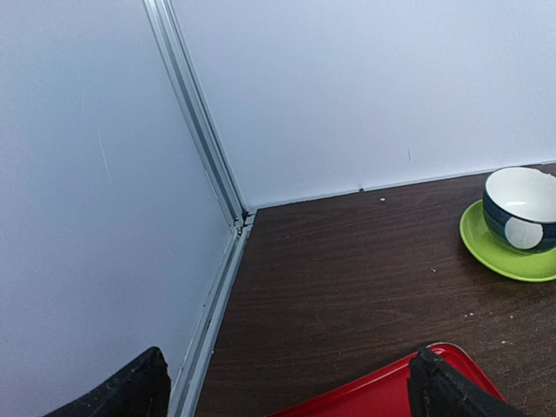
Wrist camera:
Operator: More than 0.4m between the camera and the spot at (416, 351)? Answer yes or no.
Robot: no
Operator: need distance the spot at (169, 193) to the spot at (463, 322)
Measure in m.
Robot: 0.353
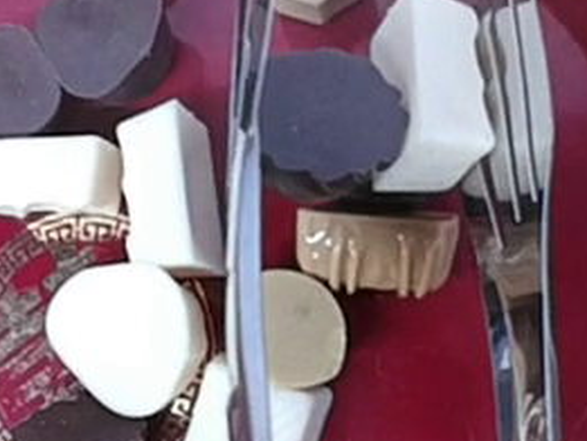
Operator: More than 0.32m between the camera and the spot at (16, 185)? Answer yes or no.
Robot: no
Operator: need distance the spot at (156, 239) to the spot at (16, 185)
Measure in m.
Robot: 0.038
